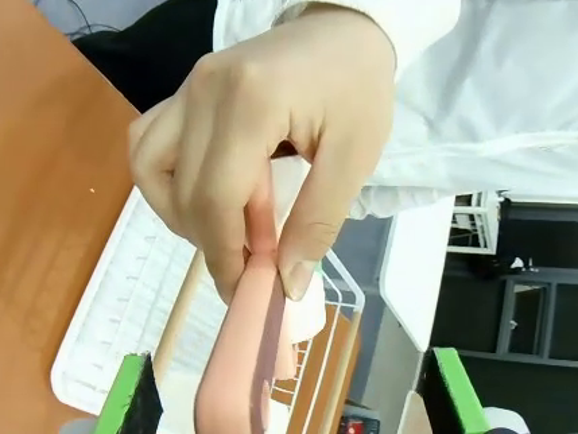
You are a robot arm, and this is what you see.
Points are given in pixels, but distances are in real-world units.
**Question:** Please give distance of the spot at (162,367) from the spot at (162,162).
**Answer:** 27.4 centimetres.

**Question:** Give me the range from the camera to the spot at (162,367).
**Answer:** 42.0 centimetres.

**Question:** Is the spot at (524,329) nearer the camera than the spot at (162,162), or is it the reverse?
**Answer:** The spot at (162,162).

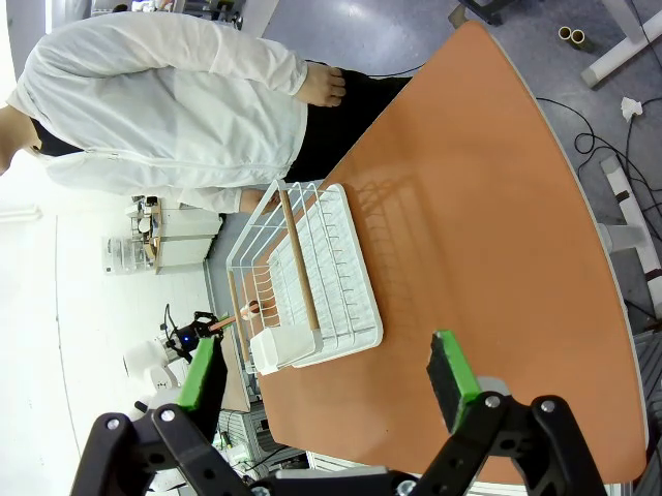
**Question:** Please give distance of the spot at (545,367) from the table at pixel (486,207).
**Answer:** 21.4 centimetres.

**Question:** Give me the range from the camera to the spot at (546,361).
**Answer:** 37.6 centimetres.

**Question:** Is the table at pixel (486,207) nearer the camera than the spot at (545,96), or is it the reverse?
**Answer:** The table at pixel (486,207).

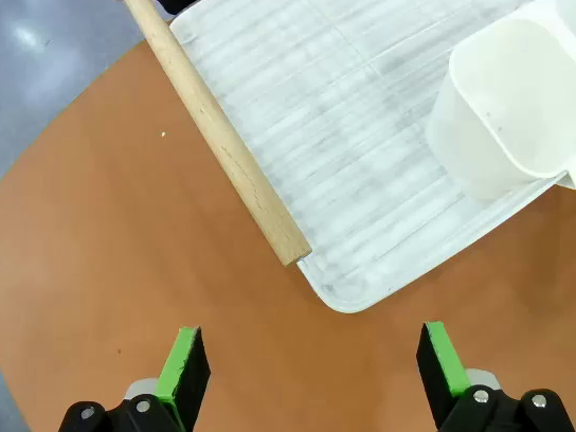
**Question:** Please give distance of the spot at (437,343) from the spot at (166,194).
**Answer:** 26.9 centimetres.

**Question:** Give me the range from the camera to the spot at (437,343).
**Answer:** 11.8 centimetres.

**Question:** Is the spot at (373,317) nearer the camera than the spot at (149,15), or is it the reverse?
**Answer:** The spot at (149,15).

